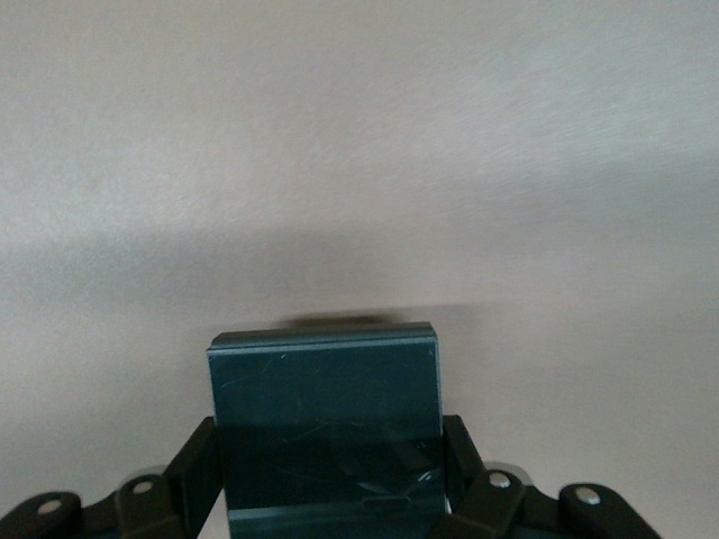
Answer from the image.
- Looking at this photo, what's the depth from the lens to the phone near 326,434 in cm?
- 13.7 cm from the camera.
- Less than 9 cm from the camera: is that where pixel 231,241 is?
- no
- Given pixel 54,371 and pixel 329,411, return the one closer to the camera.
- Pixel 329,411, by the look of it.
